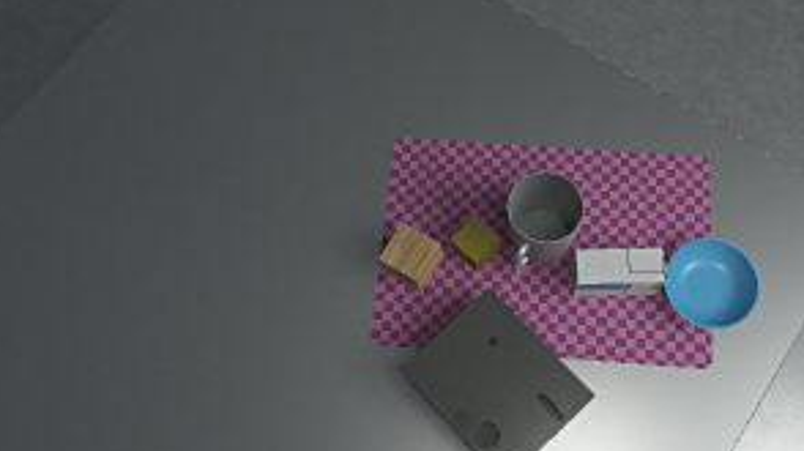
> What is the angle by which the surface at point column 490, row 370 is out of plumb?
90 deg
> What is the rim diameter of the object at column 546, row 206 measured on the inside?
8.0cm
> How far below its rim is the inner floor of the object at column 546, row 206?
9.9cm
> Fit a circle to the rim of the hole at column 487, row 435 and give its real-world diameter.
2.6cm
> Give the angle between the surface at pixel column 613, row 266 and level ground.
0 deg
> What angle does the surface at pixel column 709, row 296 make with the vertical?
89 deg
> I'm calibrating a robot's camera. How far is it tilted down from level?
69 deg
